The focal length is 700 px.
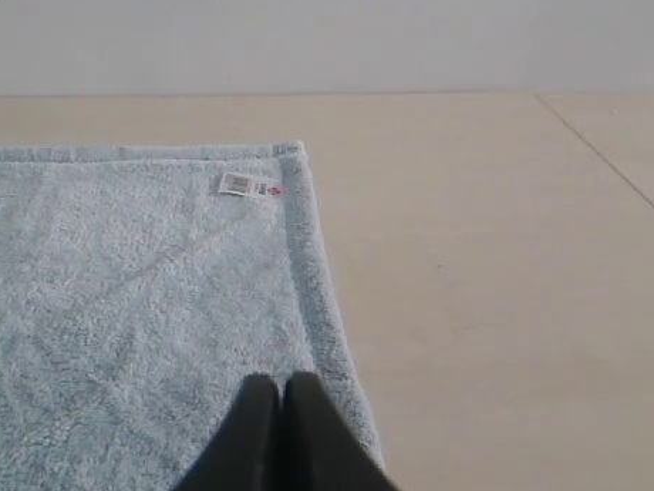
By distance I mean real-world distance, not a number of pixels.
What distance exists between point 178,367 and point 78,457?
0.068m

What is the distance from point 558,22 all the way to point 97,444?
55.6 cm

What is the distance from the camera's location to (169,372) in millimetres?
360

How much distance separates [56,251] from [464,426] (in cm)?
26.9

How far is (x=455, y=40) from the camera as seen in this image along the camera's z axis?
0.660 meters

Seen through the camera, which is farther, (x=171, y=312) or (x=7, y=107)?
(x=7, y=107)

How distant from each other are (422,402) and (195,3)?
1.346 ft

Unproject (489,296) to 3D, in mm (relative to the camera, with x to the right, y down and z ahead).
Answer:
(98, 31, 433)

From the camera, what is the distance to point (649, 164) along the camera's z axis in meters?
0.593

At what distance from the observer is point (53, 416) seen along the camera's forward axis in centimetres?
33.0

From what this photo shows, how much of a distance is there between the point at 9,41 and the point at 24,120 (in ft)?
0.232

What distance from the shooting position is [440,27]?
0.651 meters

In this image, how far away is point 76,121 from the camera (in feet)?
1.967

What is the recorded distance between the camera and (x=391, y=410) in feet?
1.155

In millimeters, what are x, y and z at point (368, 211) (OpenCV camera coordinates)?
(30, -25, 505)

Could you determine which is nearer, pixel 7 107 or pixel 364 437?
pixel 364 437

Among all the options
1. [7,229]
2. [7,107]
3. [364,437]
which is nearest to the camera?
[364,437]

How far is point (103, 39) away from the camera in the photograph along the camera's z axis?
608 mm

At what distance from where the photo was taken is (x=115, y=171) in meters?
0.528

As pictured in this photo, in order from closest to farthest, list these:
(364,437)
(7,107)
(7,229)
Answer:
(364,437) < (7,229) < (7,107)

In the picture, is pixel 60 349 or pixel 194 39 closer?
pixel 60 349

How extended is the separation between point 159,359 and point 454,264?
20.0 centimetres

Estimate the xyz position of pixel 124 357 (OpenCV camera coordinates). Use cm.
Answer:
(-10.7, 5.9, 36.6)
